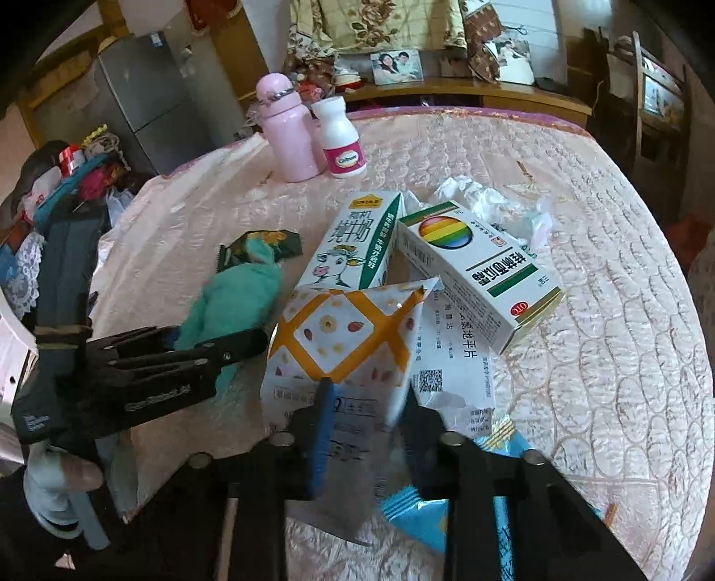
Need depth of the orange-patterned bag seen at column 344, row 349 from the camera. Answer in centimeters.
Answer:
11.4 cm
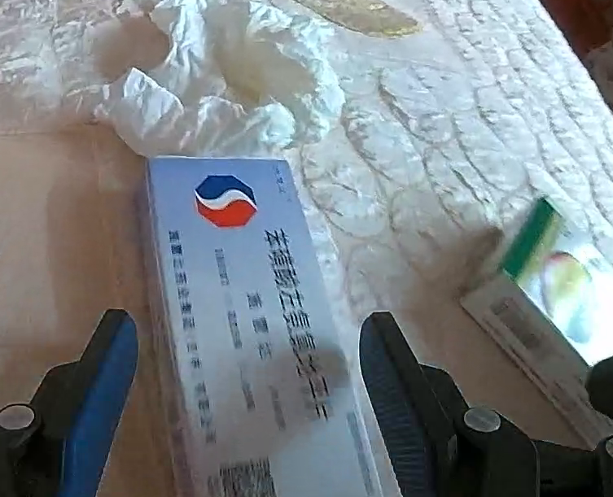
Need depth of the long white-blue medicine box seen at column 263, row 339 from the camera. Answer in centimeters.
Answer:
12.4 cm
